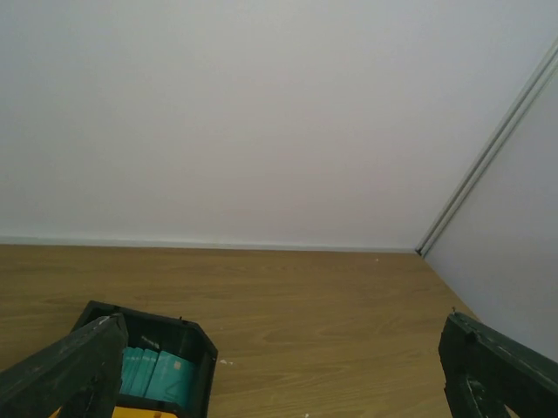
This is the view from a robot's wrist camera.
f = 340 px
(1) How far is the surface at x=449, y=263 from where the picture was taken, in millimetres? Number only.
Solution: 949
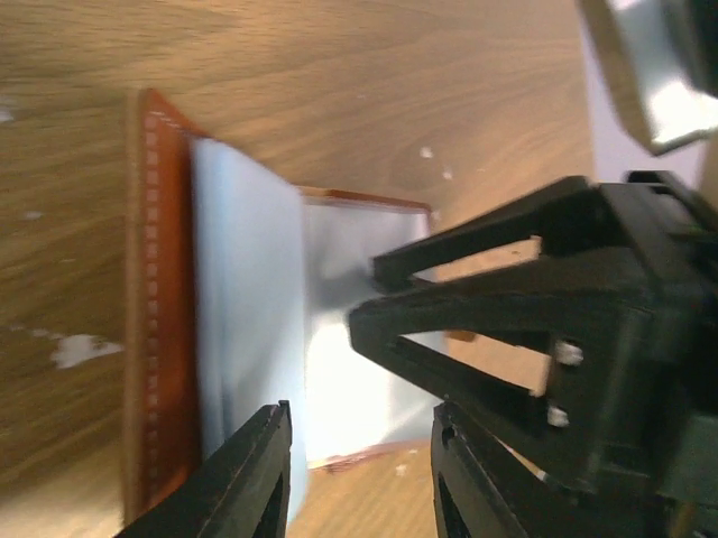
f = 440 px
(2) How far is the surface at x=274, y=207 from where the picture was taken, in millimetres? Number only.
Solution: 128
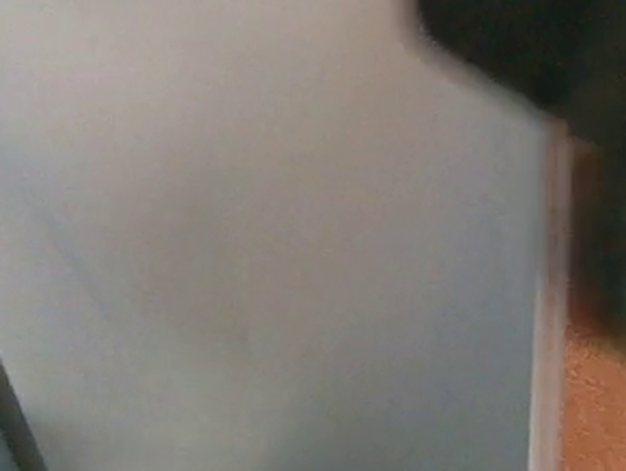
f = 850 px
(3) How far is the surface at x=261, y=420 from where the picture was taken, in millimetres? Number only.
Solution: 95
